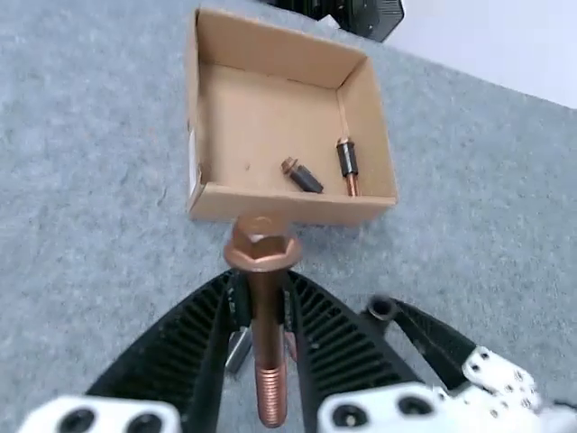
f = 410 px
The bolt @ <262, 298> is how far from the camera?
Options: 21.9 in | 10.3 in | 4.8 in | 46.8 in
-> 4.8 in
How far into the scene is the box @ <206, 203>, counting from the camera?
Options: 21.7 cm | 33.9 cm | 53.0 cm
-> 33.9 cm
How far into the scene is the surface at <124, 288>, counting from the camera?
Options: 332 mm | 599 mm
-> 332 mm
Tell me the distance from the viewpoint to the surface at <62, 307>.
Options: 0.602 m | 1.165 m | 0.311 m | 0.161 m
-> 0.311 m
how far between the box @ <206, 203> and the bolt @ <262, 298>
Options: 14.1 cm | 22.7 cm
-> 22.7 cm
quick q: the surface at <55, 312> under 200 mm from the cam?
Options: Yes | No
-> No
